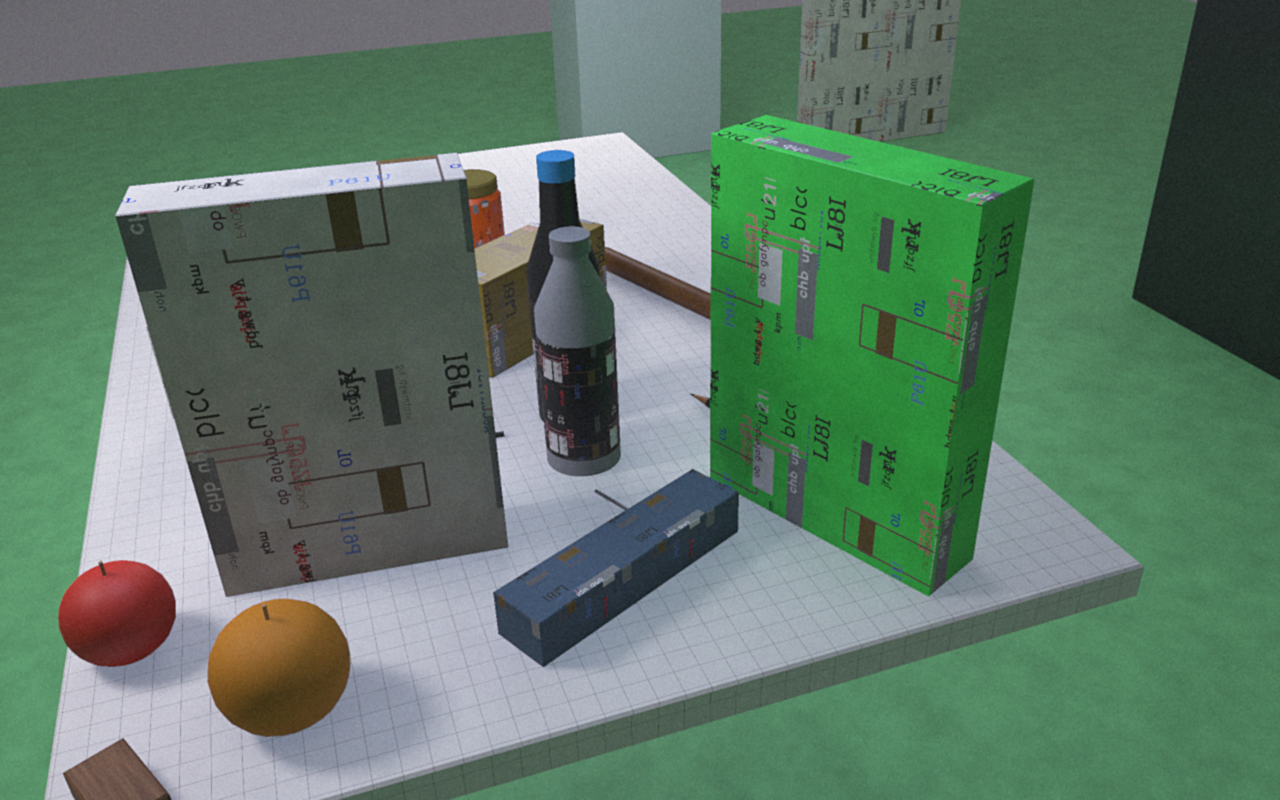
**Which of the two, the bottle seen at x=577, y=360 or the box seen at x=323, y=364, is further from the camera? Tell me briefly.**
It would be the bottle.

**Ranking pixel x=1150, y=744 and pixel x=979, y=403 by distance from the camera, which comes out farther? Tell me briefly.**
pixel x=1150, y=744

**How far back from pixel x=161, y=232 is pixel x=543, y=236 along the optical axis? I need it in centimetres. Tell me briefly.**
About 23.7cm.

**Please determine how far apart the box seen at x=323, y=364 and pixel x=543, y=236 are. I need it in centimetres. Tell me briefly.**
23.8cm

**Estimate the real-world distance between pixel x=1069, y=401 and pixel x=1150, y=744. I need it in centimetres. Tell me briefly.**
Looks like 88.1cm.

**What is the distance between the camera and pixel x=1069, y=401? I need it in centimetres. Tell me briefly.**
Pixel x=1069, y=401 sits about 212.9cm away.

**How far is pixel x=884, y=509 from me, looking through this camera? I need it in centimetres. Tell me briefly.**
72.7cm, roughly.

